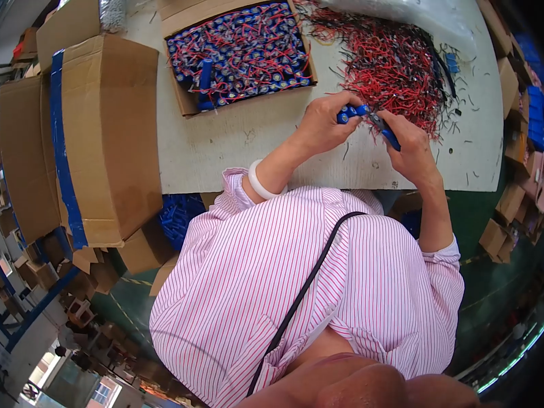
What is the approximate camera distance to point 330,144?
0.274 meters

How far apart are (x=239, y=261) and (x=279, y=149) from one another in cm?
17.0

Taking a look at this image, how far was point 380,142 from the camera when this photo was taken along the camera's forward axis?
0.338m

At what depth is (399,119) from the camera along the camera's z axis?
0.815 feet

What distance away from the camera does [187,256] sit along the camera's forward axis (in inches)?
9.14

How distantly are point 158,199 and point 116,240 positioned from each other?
0.478 ft

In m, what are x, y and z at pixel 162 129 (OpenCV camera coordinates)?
(-0.214, -0.149, 0.357)

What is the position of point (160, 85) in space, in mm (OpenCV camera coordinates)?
(-211, -234, 319)

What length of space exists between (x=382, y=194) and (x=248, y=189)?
0.361 metres

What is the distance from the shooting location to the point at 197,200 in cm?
66.6

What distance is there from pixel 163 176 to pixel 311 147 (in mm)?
307

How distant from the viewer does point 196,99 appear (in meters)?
0.324

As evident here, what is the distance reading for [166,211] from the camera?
0.713 meters

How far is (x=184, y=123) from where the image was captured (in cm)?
35.2

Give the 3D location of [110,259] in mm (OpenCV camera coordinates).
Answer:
(-1744, 617, 1736)

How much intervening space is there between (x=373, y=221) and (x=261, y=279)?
15.5 centimetres

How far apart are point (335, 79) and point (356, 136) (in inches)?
4.21

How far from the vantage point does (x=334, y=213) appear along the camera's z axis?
256 millimetres
